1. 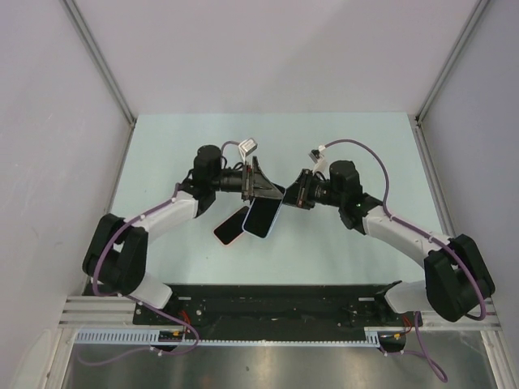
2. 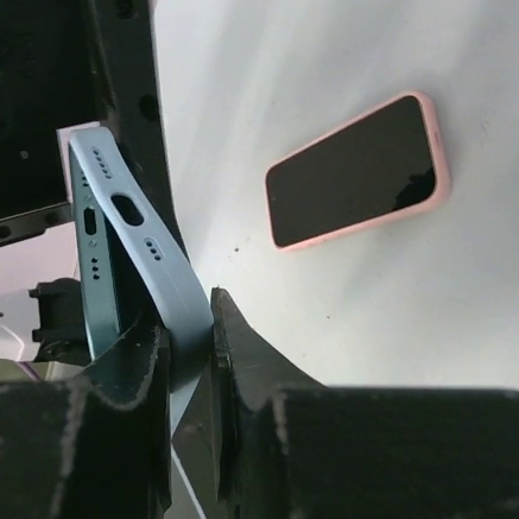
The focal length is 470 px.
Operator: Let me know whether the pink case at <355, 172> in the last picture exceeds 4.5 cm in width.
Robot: Yes
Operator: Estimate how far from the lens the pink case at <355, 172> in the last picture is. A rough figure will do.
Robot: 31 cm from the camera.
